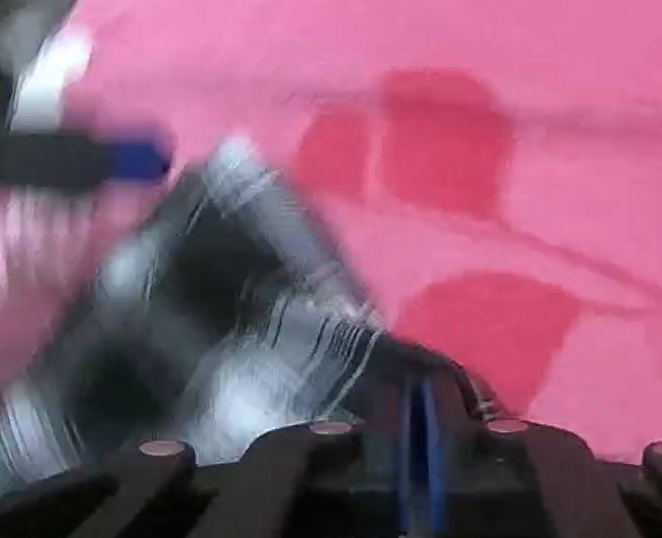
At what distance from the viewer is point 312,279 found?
18.8 cm

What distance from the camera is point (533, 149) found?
0.166m

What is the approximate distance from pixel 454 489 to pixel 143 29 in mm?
308

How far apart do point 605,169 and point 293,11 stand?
151 mm

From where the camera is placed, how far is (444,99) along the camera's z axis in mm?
192

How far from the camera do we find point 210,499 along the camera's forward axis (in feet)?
0.276

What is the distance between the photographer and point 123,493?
80 mm

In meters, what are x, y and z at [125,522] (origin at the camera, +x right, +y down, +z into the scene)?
(-0.022, 0.026, 0.074)

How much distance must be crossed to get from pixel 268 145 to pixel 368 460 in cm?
14.9

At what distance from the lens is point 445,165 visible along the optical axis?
0.181 meters

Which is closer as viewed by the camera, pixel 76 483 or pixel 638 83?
pixel 76 483

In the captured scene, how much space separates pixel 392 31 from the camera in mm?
221

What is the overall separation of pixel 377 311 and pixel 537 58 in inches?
2.94

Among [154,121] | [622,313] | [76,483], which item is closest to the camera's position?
[76,483]

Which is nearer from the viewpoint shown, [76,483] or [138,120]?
[76,483]

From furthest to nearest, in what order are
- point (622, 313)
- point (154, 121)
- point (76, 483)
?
point (154, 121)
point (622, 313)
point (76, 483)

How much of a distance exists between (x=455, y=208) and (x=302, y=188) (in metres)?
0.053

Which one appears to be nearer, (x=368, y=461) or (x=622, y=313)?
(x=368, y=461)

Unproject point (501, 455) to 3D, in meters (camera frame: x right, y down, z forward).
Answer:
(0.022, 0.025, 0.097)

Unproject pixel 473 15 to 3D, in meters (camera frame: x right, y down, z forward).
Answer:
(0.039, -0.071, 0.202)

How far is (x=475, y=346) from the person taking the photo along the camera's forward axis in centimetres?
15.2

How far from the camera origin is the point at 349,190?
0.648ft

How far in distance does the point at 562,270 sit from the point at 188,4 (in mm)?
242
